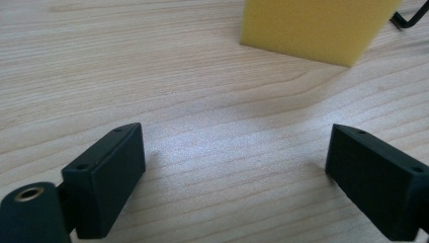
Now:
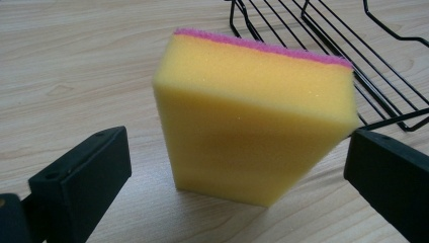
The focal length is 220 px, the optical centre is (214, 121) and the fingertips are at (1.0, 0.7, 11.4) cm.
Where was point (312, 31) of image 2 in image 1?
out of view
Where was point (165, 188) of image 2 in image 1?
[227, 43]
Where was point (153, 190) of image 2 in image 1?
[213, 44]
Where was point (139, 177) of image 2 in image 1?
[195, 33]
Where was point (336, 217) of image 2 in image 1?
out of view
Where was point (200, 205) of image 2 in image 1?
[269, 60]
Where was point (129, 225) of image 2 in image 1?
[187, 71]
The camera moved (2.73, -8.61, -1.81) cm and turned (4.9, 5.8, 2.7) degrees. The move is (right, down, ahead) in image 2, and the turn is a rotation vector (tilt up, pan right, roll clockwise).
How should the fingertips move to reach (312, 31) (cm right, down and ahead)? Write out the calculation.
Match in image 1: out of view, so can't triangulate
Depth by eye ≈ 28.8 cm
Right of the camera = (x − centre x) × depth ÷ focal length = (312 − 214) × 28.8 ÷ 220 = 12.8 cm
Down from the camera = (y − centre y) × depth ÷ focal length = (31 − 121) × 28.8 ÷ 220 = -11.8 cm
From the fingertips = (right, down, depth) − fingertips = (12.8, -11.8, 28.8) − (1.0, 0.7, 11.4) = (11.8, -12.5, 17.4) cm
Between the fingers? no
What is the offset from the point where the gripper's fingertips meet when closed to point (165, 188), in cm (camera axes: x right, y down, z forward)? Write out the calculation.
Match in image 1: (227, 43)
Lens distortion: small
With the camera's turn undone = (227, 43) rotated by (-4.9, -5.8, -2.7) degrees = (201, 64)
Disparity in y = 64 − 188 = -124 px
Pixels from centre = 64 − 121 = -57 px
Depth = (focal length × move down − pixels from centre × move ahead) ÷ disparity = (220 × (-8.61) − (-57) × (-1.81)) ÷ (-124) = (-1894.2 − 103.17) ÷ (-124) = -1997.37 ÷ (-124) = 16.1 cm
Right of the camera = (x − centre x) × depth ÷ focal length = (165 − 214) × 16.1 ÷ 220 = -3.6 cm
Down from the camera = (y − centre y) × depth ÷ focal length = (188 − 121) × 16.1 ÷ 220 = 4.9 cm
From the fingertips = (right, down, depth) − fingertips = (-3.6, 4.9, 16.1) − (1.0, 0.7, 11.4) = (-4.6, 4.2, 4.7) cm
Between the fingers? no
